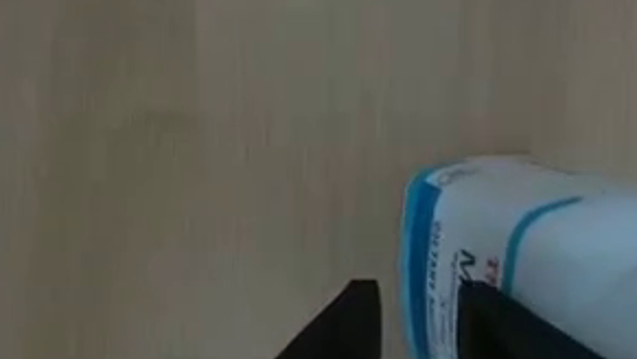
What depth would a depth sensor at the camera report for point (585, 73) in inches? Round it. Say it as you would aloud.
Six inches.

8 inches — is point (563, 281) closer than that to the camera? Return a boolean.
True

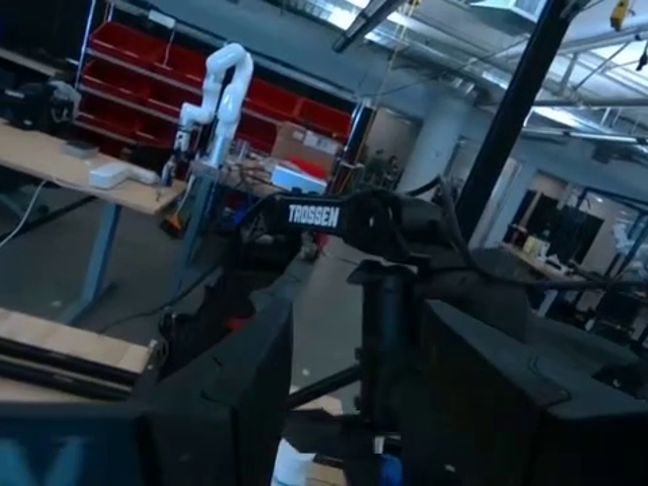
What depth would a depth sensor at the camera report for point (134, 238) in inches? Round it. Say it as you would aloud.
One hundred fifty-two inches.

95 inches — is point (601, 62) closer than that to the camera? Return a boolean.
False

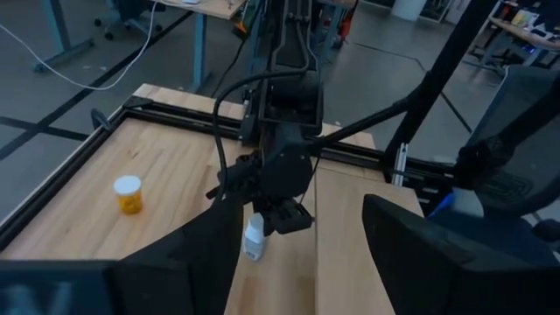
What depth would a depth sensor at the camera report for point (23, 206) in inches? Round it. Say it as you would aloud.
Nineteen inches.

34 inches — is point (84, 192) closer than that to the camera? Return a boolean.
True

